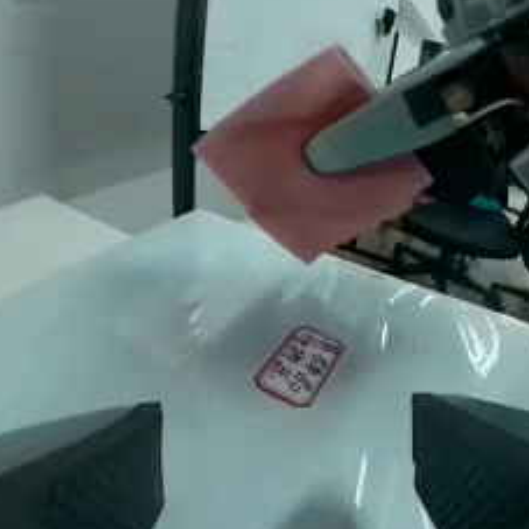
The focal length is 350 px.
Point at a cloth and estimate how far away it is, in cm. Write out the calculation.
Pixel: (287, 147)
Opposite edges: (263, 89), (358, 236)
Span in the image = sqrt((358 - 263)^2 + (236 - 89)^2) = 175 px
Physical span ≈ 9.7 cm
Depth = focal length * physical span / span in the image = 350 * 9.7 / 175 = 19.4 cm
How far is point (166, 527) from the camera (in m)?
0.097
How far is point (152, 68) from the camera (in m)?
0.743
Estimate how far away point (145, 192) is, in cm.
86.1
